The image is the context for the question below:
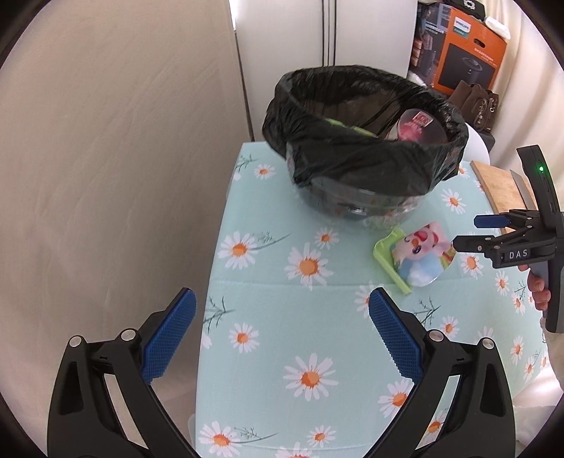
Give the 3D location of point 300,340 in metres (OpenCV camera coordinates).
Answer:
(0.024, 0.141, 0.249)

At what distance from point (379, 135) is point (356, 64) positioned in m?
0.97

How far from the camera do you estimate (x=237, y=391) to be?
216 millimetres

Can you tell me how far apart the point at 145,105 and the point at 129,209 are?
0.764 feet

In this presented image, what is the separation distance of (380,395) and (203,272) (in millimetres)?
663

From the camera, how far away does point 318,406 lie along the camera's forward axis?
0.20 metres

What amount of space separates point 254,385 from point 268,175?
0.34m

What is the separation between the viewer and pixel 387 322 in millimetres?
84

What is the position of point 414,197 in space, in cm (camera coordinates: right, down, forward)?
(15.5, -3.7, 21.8)

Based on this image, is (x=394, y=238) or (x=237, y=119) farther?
(x=237, y=119)

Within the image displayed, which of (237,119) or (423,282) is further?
(237,119)

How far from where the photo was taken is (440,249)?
23.0 cm

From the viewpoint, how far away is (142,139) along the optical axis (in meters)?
0.37

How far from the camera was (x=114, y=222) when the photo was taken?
31.1 centimetres

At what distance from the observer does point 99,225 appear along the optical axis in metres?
0.27

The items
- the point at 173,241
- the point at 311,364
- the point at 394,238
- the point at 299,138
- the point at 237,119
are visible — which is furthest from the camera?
the point at 237,119

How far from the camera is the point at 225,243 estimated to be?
326 mm

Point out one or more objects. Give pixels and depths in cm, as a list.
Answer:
- bin (363, 141): 16.6 cm
- wrapper (421, 257): 24.7 cm
